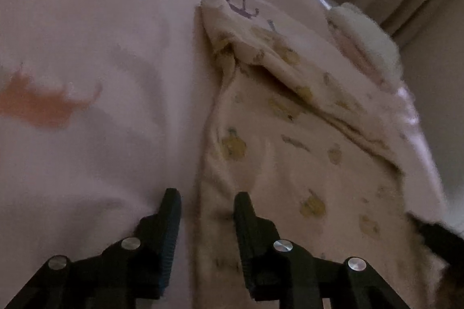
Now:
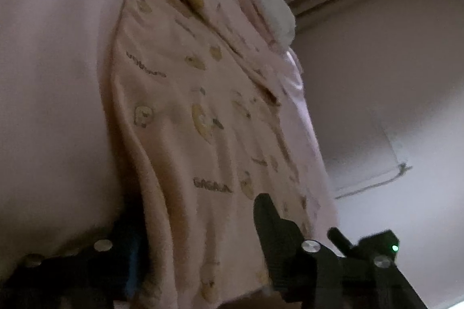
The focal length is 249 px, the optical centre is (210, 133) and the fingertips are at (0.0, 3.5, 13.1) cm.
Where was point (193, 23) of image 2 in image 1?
[303, 125]
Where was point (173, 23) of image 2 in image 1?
[280, 147]
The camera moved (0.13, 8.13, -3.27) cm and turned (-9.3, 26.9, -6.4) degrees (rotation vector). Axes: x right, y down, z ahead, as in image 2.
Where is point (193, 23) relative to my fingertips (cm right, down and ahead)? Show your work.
In image 1: (303, 125)
Lens distortion: too large to triangulate
Estimated depth ≈ 26.9 cm
Right of the camera ≈ -1.9 cm
Down from the camera ≈ -12.9 cm
Offset = (right, down, depth) - fingertips = (-1.9, -12.9, 26.9) - (0.0, 3.5, 13.1) = (-1.9, -16.4, 13.8) cm
Is that point where the fingertips would close? no
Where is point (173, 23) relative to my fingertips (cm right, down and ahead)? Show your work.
In image 1: (280, 147)
Lens distortion: too large to triangulate
Estimated depth ≈ 21.6 cm
Right of the camera ≈ -3.4 cm
Down from the camera ≈ -10.4 cm
Offset = (right, down, depth) - fingertips = (-3.4, -10.4, 21.6) - (0.0, 3.5, 13.1) = (-3.4, -13.9, 8.5) cm
Is that point where the fingertips would close? no
